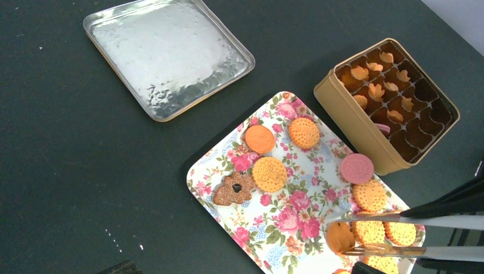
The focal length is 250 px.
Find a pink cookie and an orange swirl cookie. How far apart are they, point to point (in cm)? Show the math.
Pink cookie: pixel (357, 169), depth ≈ 35.8 cm
Orange swirl cookie: pixel (269, 172), depth ≈ 32.5 cm
Gap across the image ≈ 13.0 cm
Depth gap = 35.8 - 32.5 = 3.3 cm
Straight-line distance = √(gap across the image² + depth gap²) = √(13.0² + 3.3²) = 13.4 cm
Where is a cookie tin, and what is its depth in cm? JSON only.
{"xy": [173, 53], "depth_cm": 36.4}
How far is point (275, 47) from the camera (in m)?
0.428
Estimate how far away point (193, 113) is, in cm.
33.9
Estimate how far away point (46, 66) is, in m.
0.308
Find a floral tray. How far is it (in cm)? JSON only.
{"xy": [276, 225], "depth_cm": 30.9}
